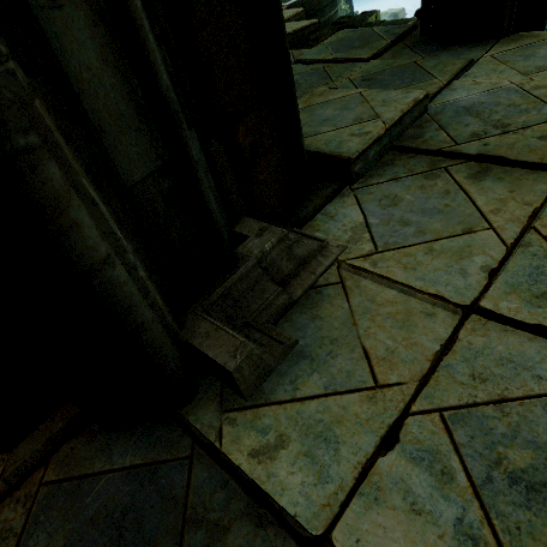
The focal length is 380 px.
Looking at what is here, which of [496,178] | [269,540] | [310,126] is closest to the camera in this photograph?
[269,540]

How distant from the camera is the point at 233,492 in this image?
3.65ft

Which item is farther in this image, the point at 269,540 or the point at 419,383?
the point at 419,383

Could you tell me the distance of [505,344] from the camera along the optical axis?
4.05 ft

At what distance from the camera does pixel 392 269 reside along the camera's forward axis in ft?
5.14

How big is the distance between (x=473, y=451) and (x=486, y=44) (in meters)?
3.07

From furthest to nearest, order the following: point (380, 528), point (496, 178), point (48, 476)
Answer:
1. point (496, 178)
2. point (48, 476)
3. point (380, 528)

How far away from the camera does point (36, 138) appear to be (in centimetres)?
73

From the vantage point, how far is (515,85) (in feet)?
7.89

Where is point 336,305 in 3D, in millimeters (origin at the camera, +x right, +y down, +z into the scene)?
(240, 127, 1506)

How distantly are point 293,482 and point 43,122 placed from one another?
1.08 meters

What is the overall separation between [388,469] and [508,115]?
6.59ft

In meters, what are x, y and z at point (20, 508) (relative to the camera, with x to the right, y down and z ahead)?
(-0.85, 0.79, 1.20)

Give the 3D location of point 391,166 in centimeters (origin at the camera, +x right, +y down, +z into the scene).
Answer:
(62, -57, 212)

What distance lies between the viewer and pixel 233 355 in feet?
3.92

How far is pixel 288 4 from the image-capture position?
274 inches

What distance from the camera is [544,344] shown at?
47.6 inches

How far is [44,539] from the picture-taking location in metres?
1.11

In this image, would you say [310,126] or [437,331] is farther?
[310,126]

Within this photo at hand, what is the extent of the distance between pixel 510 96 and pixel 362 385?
203 centimetres

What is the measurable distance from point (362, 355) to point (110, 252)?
0.87 metres

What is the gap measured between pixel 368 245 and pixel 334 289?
283mm

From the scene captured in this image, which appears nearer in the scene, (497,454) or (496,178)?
(497,454)
